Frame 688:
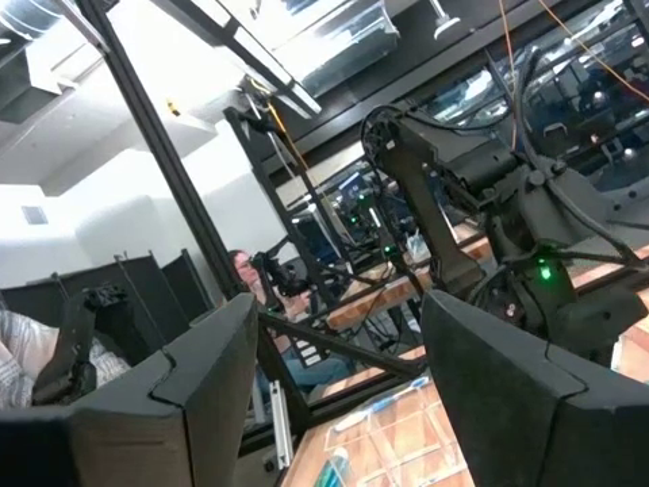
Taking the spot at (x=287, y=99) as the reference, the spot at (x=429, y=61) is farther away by 0.63 meters.
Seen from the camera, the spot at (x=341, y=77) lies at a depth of 4.26 meters.
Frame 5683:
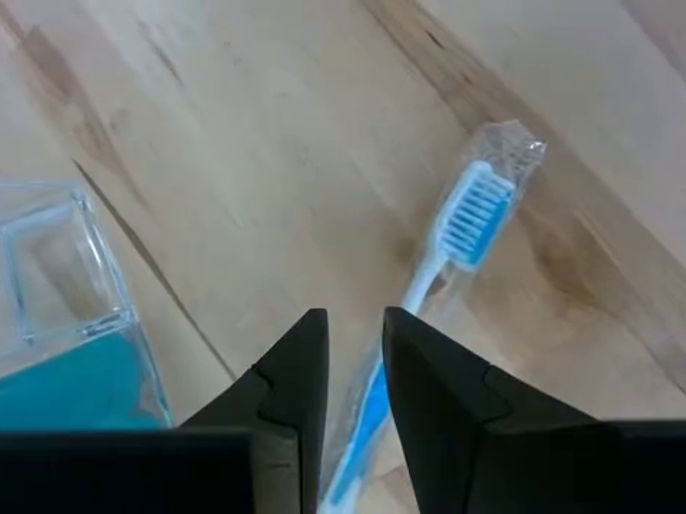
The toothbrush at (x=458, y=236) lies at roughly 0.14 meters from the camera.
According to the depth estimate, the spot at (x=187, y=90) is 0.17 meters from the camera.
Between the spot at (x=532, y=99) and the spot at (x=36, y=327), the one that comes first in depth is the spot at (x=532, y=99).
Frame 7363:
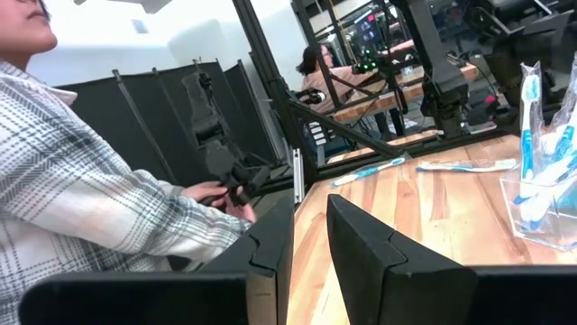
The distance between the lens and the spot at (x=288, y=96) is 0.76 meters.
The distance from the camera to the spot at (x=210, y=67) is 3.51 meters.
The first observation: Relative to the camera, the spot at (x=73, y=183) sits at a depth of 3.95 meters.
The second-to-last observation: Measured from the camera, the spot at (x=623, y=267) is 0.14 meters away.
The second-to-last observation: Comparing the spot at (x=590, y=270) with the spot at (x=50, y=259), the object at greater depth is the spot at (x=50, y=259).
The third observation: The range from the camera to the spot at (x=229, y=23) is 3.62 meters.
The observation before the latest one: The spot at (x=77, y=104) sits 0.18 meters from the camera.
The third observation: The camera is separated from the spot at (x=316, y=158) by 0.92 meters.
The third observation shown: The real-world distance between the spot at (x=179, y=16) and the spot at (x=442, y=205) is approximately 4.15 meters.
